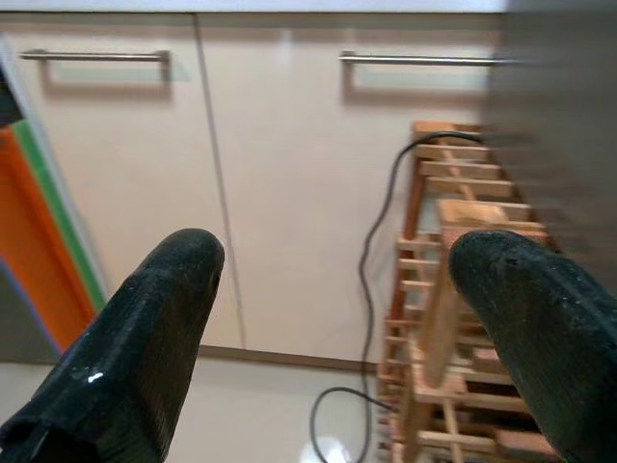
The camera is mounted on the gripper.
What depth would a depth sensor at the camera report for the point at (424, 399)? (in cm)
38 centimetres
Of the point at (495, 69) and the point at (63, 18), which has the smaller depth?
the point at (495, 69)
Would the point at (444, 69) be more than 60 centimetres from the camera in this shot? True or false?
false
